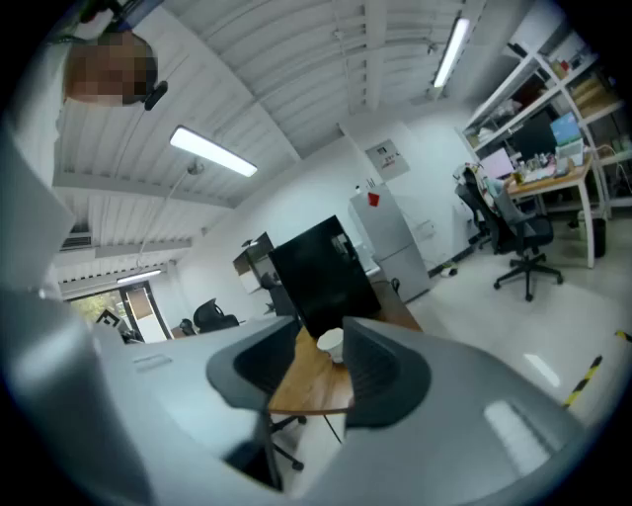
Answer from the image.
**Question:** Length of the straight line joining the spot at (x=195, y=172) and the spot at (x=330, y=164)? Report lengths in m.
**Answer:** Best guess: 1.95 m.

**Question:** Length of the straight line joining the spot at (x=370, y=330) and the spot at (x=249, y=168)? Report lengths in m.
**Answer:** Best guess: 2.21 m.

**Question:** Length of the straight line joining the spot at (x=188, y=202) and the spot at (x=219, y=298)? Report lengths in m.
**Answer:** Best guess: 2.22 m.

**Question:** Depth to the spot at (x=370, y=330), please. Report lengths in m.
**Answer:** 0.08 m from the camera.

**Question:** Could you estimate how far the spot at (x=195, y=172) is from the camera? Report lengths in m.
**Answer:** That's 1.24 m.

